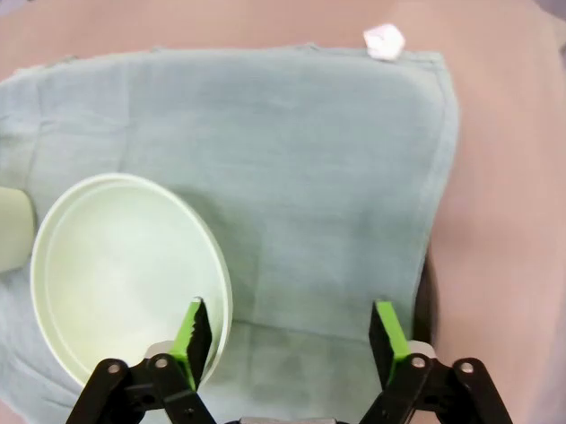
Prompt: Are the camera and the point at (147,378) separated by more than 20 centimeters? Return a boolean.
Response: False

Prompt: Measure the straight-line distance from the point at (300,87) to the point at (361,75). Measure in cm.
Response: Roughly 3.4 centimeters

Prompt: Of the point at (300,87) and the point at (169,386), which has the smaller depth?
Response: The point at (169,386)

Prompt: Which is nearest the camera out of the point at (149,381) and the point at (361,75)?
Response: The point at (149,381)

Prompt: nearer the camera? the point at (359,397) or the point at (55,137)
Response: The point at (359,397)

